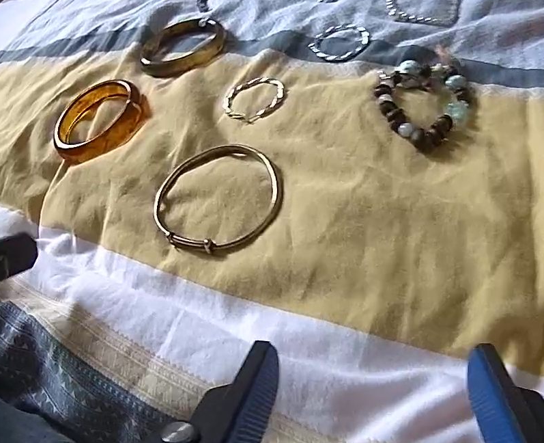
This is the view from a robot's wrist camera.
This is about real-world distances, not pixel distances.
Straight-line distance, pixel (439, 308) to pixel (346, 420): 6.1 centimeters.
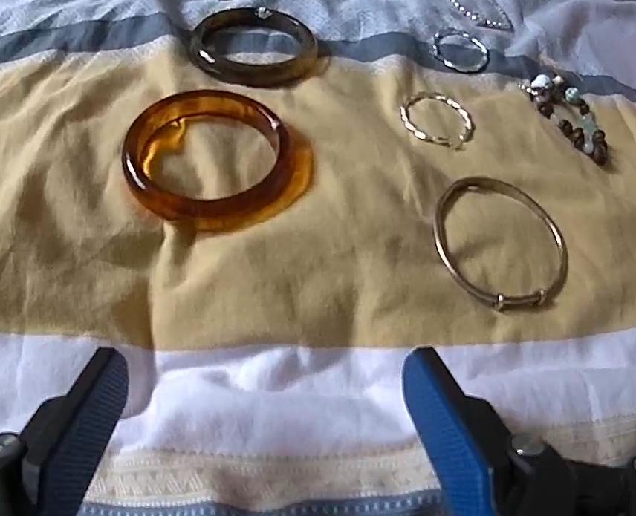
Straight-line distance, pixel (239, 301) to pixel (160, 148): 8.3 centimeters.
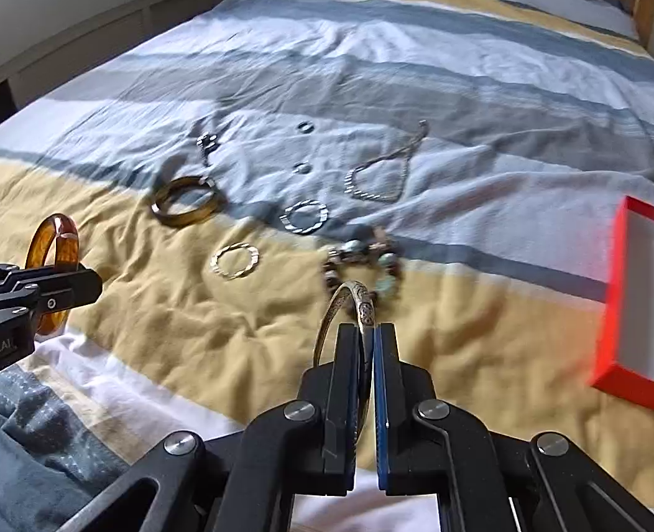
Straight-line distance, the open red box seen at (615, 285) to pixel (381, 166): 26.8 centimeters.
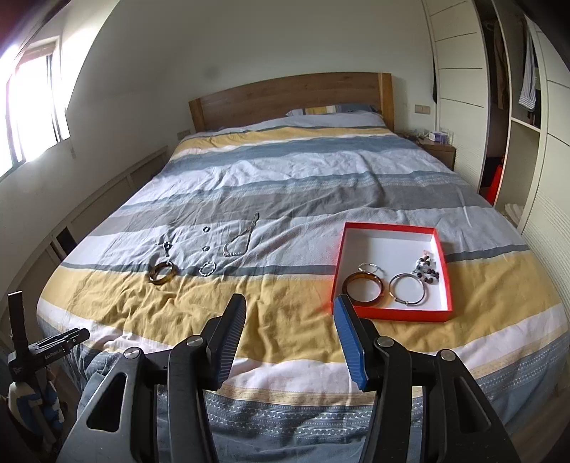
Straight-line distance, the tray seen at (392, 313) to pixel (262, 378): 21.3 centimeters.
